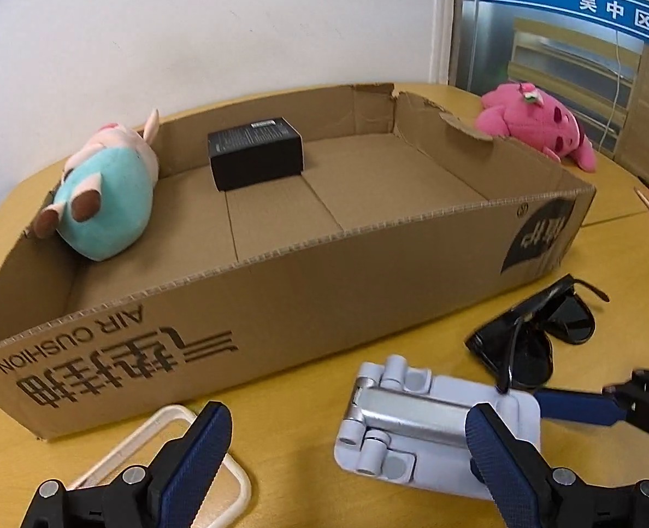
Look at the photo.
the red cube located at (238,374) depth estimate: not in frame
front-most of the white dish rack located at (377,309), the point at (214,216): not in this picture
depth reading for the point at (394,476): 0.128 metres
distant one of the point at (124,150), the point at (321,414): the point at (124,150)
